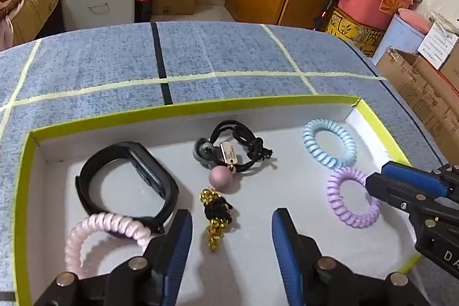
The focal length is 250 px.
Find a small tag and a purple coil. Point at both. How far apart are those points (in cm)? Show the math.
Small tag: at (226, 147), depth ≈ 16.7 cm
Purple coil: at (346, 173), depth ≈ 18.7 cm
Difference in the image plane ≈ 9.9 cm
Depth difference = 18.7 − 16.7 = 2.0 cm
Distance = √(difference in the image plane² + depth difference²) = √(9.9² + 2.0²) = 10.1 cm
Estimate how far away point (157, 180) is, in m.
0.14
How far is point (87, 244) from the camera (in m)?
0.12
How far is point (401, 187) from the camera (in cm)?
13.8
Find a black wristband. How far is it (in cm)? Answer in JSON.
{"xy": [156, 176], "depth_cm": 14.0}
